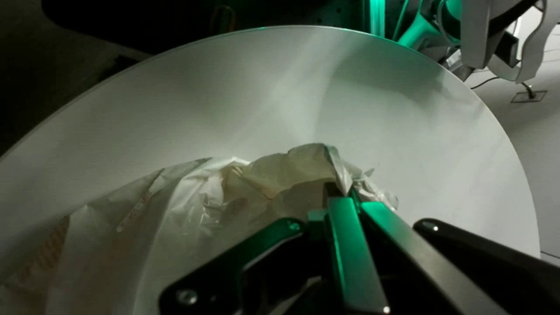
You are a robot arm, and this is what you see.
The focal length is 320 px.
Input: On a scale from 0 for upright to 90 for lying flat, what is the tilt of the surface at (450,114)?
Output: 90 deg
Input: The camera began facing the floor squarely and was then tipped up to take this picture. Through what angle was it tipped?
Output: 21 deg
